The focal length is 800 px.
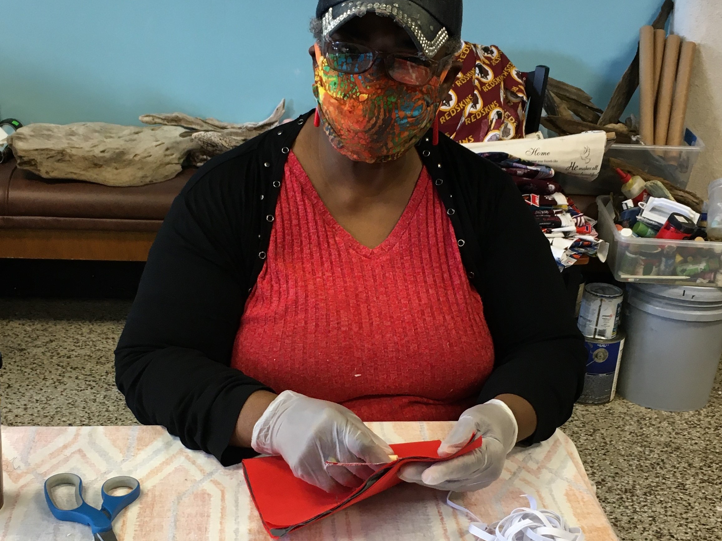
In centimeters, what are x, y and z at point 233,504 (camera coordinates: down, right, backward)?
(29, -16, -99)

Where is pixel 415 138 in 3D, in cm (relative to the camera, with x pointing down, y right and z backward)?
(-21, 9, -127)

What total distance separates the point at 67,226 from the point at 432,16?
194cm

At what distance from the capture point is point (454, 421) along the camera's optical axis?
1.25m

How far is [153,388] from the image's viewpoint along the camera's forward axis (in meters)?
1.13

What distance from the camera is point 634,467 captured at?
2.34 meters

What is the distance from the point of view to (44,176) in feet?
8.91

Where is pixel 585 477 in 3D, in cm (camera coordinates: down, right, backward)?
(28, 30, -109)

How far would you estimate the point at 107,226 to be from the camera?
8.95ft

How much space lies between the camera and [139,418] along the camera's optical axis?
3.91 feet

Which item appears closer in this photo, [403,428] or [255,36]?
[403,428]

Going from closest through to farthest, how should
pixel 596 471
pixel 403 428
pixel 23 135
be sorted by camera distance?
pixel 403 428 < pixel 596 471 < pixel 23 135

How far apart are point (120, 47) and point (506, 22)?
4.95 ft

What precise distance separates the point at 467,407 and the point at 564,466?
26cm

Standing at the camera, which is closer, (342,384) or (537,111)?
(342,384)

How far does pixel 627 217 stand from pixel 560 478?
1631 mm

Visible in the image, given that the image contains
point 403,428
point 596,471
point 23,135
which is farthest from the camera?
point 23,135

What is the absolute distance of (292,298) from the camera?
1.28 meters

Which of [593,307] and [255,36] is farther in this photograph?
[255,36]

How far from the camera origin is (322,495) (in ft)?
3.24

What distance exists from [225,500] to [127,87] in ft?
8.12

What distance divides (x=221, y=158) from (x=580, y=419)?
1.68 m

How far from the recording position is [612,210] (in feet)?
8.81
